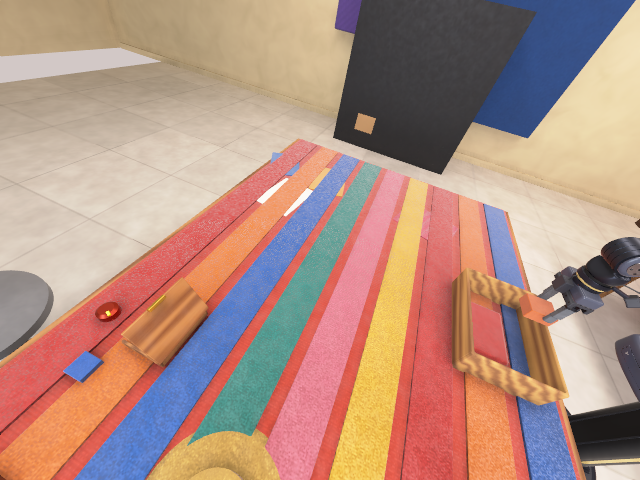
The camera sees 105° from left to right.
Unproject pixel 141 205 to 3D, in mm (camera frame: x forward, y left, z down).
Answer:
(2117, 1546, -299)

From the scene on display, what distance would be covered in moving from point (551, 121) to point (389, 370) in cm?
447.1

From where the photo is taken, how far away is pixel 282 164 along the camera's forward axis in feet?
4.967

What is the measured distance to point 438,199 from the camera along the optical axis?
154.0 centimetres

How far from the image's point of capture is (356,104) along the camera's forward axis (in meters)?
3.378

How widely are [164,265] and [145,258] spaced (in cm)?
8.5

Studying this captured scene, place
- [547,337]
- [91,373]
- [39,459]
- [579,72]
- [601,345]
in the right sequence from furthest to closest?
[579,72]
[601,345]
[547,337]
[91,373]
[39,459]

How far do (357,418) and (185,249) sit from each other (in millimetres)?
820

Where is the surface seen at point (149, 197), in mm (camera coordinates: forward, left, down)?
(2202, 1536, -383)

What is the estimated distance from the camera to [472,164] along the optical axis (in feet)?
13.135

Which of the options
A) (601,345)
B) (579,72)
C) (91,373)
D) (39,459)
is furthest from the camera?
(579,72)

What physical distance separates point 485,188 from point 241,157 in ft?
10.989

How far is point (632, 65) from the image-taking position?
2.827 metres

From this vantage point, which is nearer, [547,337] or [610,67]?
[547,337]

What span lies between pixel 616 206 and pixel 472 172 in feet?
6.998

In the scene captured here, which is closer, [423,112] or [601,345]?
[601,345]

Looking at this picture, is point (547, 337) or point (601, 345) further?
point (601, 345)

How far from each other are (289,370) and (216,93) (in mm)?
4922

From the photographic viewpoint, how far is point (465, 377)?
2.588 feet

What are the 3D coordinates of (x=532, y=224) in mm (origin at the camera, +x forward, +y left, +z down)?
(3005, -2613, -191)

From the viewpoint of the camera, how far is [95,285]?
1565 millimetres

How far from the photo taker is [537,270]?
7.913 ft

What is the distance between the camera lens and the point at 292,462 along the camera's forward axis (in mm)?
579
